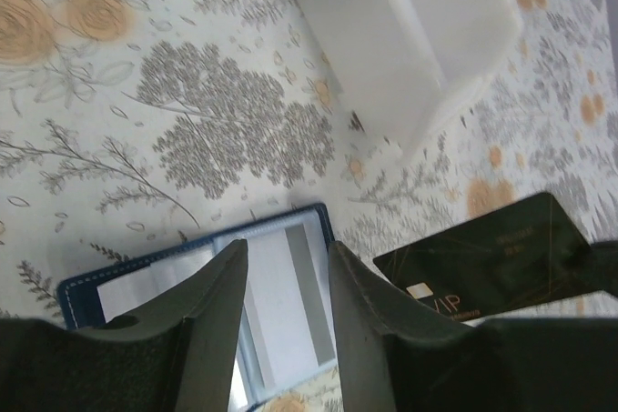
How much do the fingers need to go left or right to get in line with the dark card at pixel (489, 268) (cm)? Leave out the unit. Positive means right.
+8.7
